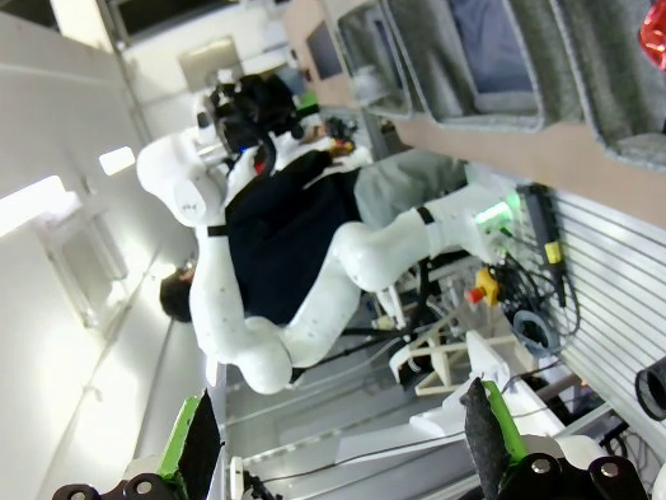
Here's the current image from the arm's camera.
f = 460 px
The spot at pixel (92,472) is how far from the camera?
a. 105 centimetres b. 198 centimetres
b.
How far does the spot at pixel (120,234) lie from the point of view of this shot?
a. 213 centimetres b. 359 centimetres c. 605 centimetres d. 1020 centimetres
b.
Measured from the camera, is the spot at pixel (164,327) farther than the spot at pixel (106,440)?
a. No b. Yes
b.
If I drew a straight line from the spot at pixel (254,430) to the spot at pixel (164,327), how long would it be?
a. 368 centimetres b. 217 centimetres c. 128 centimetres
c.
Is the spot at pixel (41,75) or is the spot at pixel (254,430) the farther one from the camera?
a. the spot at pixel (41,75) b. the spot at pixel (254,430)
b.
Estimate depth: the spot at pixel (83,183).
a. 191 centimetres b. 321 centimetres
b.
